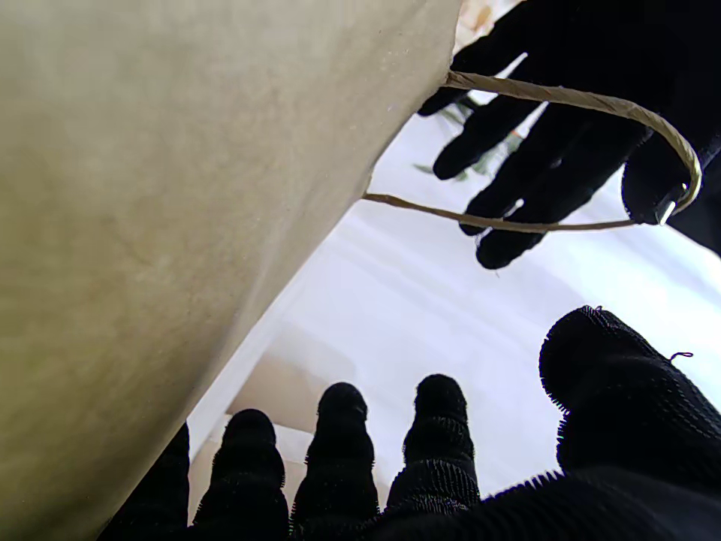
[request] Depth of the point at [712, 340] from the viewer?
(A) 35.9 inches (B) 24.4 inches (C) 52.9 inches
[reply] A
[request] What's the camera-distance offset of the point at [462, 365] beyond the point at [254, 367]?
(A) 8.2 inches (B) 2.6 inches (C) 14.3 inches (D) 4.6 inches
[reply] D
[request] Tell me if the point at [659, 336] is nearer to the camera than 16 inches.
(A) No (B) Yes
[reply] A
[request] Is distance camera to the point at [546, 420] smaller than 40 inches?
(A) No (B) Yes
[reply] B
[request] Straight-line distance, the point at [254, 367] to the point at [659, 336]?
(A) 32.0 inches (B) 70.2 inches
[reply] A
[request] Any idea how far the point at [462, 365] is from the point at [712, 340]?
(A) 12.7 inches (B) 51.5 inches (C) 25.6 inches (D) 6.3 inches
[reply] C
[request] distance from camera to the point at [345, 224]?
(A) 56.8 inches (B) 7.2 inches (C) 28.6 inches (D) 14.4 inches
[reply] C
